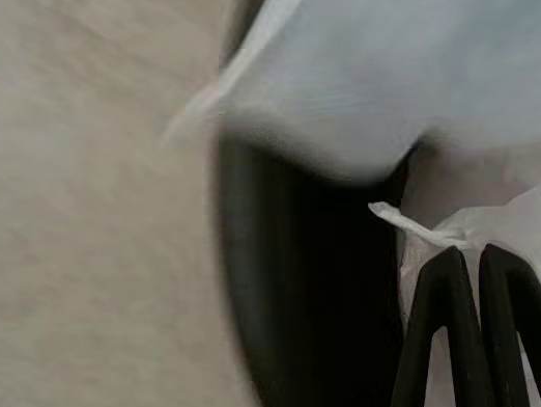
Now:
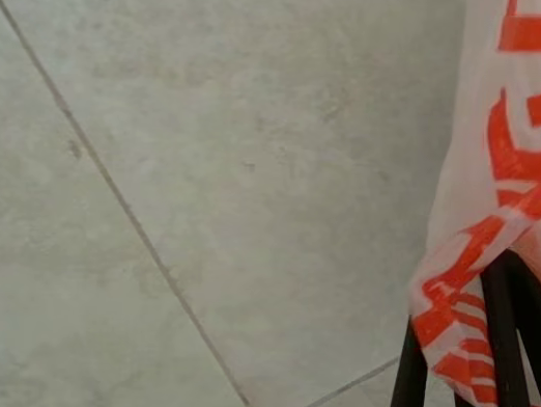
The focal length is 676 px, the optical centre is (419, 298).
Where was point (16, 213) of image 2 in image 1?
out of view
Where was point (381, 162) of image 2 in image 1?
[223, 362]
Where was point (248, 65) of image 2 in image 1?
[78, 289]
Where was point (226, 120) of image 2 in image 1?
[63, 342]
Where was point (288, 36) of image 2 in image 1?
[116, 257]
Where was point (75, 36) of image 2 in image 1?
out of view
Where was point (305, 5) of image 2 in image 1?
[128, 227]
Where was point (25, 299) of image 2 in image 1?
out of view
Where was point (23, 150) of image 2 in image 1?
out of view
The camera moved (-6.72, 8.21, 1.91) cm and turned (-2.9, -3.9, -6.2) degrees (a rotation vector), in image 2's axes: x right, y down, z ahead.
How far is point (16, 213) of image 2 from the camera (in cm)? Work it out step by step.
In image 1: out of view, so can't triangulate
Estimated depth ≈ 37.1 cm
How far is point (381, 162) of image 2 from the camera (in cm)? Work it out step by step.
In image 1: (223, 362)
Lens distortion: small
Without the rotation = (223, 362) rotated by (2.9, 3.9, 6.2) degrees = (269, 308)
Shift in y = 308 - 162 = 146 px
Pixels from centre = 308 - 298 = 10 px
Depth = (focal length × move down - pixels from centre × move ahead) / shift = (676 × 8.21 - 10 × 1.91) / 146 = (5549.96 - 19.1) / 146 = 5530.86 / 146 = 37.9 cm
